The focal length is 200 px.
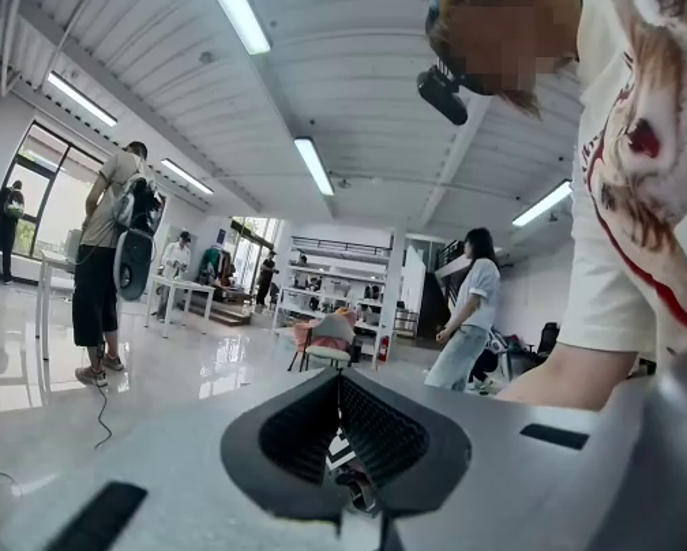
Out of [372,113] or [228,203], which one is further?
[228,203]

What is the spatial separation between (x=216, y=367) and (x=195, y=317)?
2.578 metres

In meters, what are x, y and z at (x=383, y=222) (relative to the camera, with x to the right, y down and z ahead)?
(0.874, -1.135, 4.327)

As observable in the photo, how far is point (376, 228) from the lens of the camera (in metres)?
4.373

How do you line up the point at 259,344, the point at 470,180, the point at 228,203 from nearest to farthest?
the point at 470,180 < the point at 259,344 < the point at 228,203

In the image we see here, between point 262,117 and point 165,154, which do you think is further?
point 165,154

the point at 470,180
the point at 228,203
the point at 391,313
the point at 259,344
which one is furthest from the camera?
the point at 228,203

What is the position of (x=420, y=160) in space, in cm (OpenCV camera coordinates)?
(104.1, -153.8, 244.7)

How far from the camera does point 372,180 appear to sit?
2.897m

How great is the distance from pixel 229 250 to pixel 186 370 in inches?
164.66

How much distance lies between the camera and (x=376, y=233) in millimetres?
5003

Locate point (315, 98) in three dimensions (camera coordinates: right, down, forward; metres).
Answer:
(-0.281, -1.844, 1.726)

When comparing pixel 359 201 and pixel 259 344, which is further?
pixel 359 201

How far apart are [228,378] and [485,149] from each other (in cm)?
380.8

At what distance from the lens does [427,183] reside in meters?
2.706

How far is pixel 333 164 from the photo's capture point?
9.385 ft

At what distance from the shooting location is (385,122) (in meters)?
1.926

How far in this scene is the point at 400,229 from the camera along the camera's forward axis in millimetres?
4188

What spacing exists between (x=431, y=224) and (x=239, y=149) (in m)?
3.879

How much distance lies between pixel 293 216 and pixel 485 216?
13.476ft

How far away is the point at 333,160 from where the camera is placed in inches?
108.53

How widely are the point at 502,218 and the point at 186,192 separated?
7.090 metres

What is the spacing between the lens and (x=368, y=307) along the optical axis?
3.884 metres
